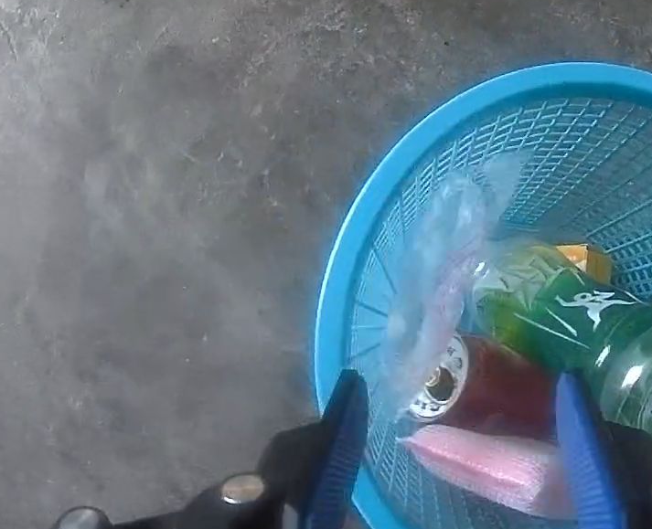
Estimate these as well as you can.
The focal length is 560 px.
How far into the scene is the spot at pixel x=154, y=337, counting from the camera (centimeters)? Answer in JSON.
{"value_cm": 42.2}
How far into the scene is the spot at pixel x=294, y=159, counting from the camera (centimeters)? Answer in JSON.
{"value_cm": 42.9}
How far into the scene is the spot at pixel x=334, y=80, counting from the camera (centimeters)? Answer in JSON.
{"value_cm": 43.5}
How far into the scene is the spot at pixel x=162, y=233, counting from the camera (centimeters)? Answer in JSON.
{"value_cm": 42.9}
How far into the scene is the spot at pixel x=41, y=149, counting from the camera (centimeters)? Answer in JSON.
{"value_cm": 44.1}
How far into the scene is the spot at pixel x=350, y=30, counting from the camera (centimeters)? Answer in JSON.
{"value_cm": 43.9}
